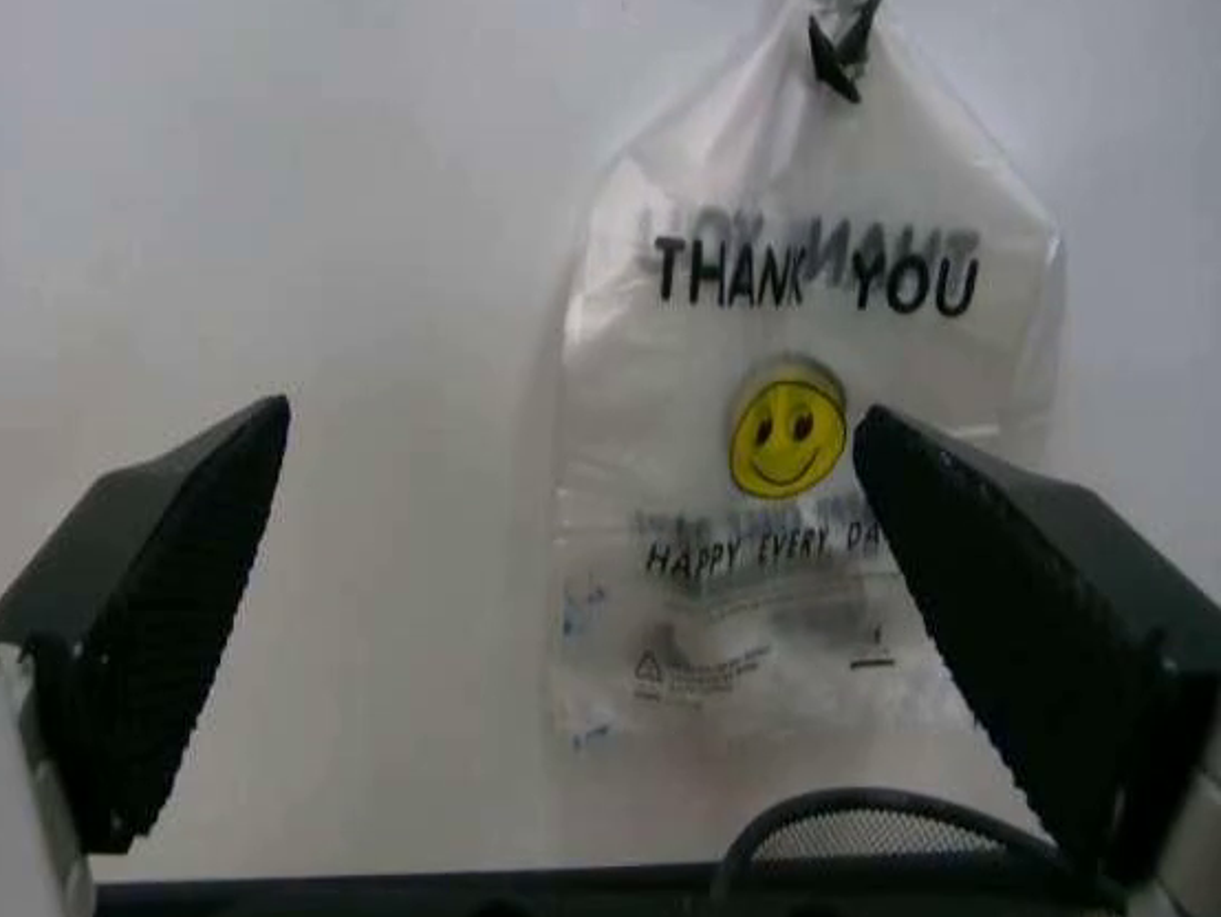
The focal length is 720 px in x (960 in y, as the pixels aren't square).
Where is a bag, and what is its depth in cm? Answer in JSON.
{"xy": [816, 245], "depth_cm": 47.2}
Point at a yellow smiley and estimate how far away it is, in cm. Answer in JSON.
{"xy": [792, 433], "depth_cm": 49.0}
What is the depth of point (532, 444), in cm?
50.1
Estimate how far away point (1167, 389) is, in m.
0.534
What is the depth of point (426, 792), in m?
0.565
